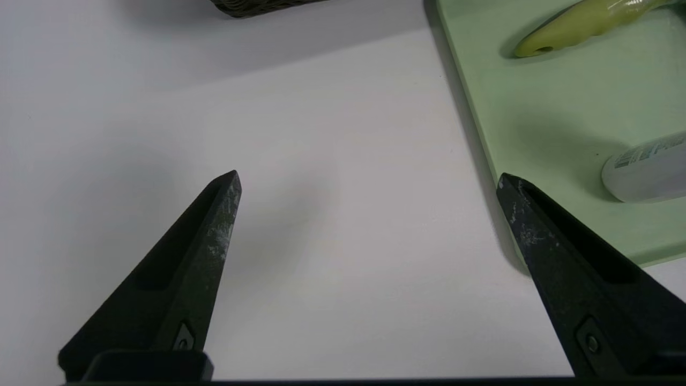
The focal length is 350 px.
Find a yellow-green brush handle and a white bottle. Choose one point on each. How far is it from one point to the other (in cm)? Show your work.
Yellow-green brush handle: pixel (591, 16), depth ≈ 25.5 cm
White bottle: pixel (644, 172), depth ≈ 22.2 cm
Offset in the image plane ≈ 11.9 cm
Depth offset = 25.5 − 22.2 = 3.3 cm
Distance = √(offset in the image plane² + depth offset²) = √(11.9² + 3.3²) = 12.3 cm
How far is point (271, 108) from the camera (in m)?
0.279
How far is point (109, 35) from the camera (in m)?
0.292
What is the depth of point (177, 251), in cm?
8.4
